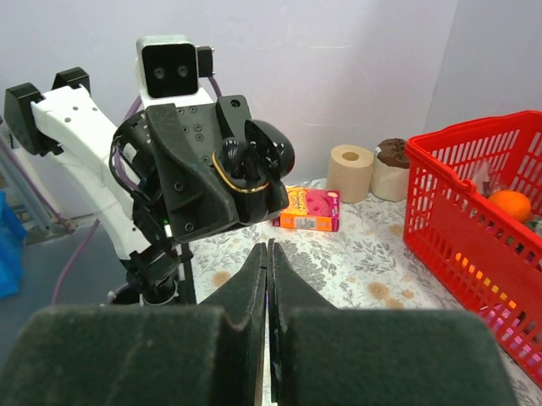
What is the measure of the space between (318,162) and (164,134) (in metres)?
0.76

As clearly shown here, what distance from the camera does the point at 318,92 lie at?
2.685ft

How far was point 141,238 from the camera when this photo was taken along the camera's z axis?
51.9 centimetres

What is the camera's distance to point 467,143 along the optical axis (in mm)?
633

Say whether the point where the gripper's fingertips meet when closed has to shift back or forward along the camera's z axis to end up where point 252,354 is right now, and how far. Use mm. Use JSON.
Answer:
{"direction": "back", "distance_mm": 96}

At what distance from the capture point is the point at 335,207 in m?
0.76

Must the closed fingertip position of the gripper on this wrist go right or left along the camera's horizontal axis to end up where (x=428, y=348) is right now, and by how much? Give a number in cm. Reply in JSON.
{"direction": "right", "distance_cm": 1.7}

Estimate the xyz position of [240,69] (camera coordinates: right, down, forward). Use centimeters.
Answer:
(-6.9, -30.3, 73.3)

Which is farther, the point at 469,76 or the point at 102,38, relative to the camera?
the point at 469,76

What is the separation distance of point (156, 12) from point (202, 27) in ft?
0.29

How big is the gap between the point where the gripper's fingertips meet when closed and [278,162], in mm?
47

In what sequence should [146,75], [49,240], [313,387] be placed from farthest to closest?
[49,240] → [146,75] → [313,387]

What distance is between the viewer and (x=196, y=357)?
32mm

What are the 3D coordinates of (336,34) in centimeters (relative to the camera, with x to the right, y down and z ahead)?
(14.7, -38.8, 74.3)

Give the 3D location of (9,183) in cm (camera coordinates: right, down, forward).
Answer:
(-55.6, -5.0, 69.9)

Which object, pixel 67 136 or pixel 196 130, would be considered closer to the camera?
pixel 196 130

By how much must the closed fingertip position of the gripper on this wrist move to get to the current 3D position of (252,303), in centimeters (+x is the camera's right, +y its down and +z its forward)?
(-0.3, 0.4, -6.9)

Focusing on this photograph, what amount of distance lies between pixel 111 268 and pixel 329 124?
2.075ft

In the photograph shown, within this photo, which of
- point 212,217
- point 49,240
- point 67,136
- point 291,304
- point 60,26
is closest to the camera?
point 291,304

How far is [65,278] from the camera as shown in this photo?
2.251 feet

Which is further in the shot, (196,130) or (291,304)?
(196,130)

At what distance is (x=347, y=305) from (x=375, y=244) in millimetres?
174

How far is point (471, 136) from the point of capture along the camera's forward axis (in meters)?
0.62

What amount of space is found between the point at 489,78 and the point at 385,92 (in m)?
0.23

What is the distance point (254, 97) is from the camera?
0.78m

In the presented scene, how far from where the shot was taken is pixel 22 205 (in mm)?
758

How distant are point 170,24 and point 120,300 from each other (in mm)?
547
